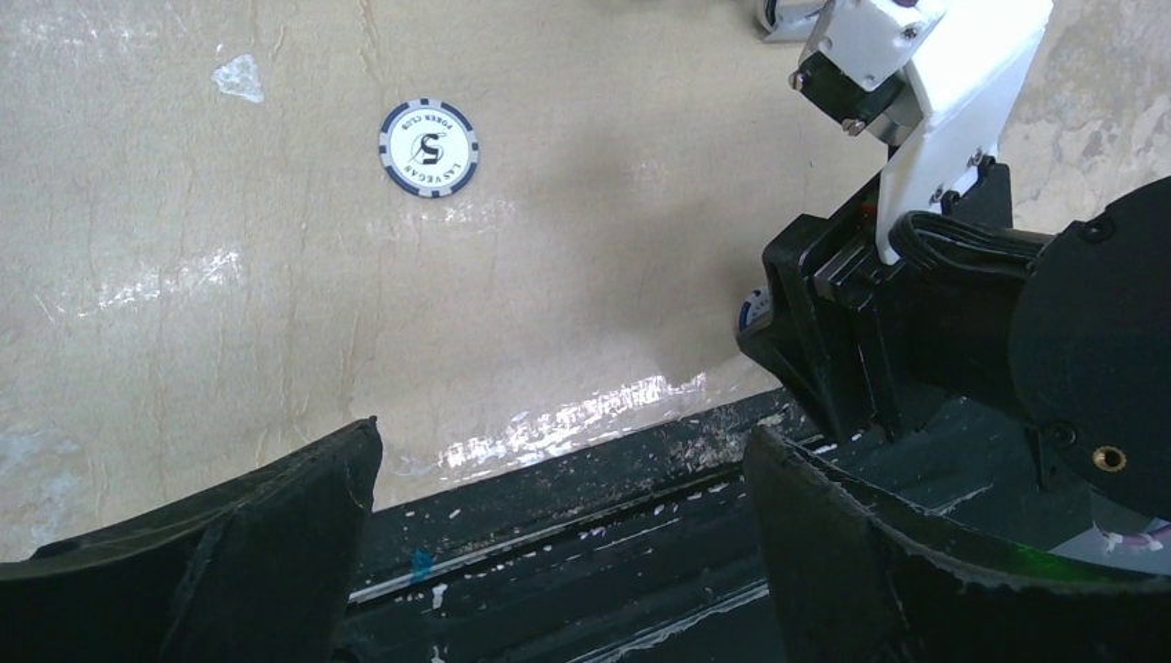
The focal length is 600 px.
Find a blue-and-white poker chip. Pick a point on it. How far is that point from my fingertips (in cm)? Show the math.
Where the fingertips would meet: pixel (562, 434), depth ≈ 14.8 cm
Blue-and-white poker chip: pixel (428, 145), depth ≈ 24.4 cm
Forward = object depth - fingertip depth = 24.4 - 14.8 = 9.6 cm
Right of the fingertips ≈ -6.1 cm
Down from the fingertips ≈ -10.3 cm
Total distance = √(forward² + right² + down²) = √(9.6² + (-6.1)² + (-10.3)²) = 15.3 cm
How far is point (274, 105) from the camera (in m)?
0.226
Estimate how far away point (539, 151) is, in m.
0.263
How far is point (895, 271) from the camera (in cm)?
18.2
